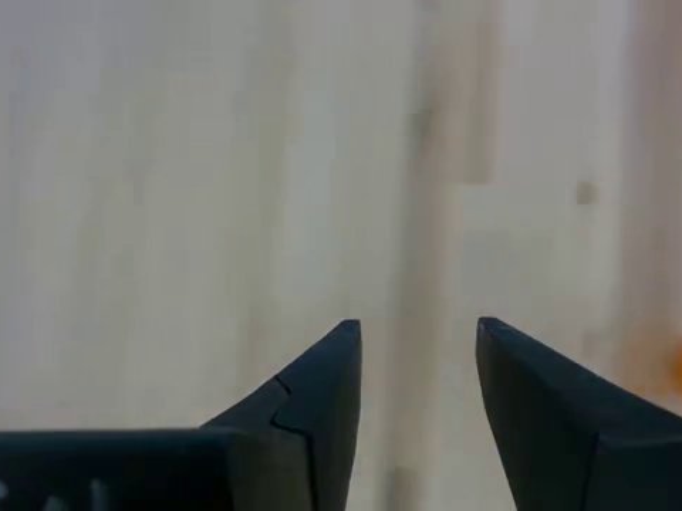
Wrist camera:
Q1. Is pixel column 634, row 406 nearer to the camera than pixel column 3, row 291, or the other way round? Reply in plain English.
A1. The closer one is pixel column 634, row 406.

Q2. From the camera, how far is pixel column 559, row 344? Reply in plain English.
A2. Close to 22.7 centimeters.

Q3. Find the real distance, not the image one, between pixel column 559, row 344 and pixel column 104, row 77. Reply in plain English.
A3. Best guess: 25.0 centimeters.

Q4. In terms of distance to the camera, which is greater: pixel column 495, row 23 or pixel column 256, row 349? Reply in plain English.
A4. Pixel column 495, row 23, by depth.

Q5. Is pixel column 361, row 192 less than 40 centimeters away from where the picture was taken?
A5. yes

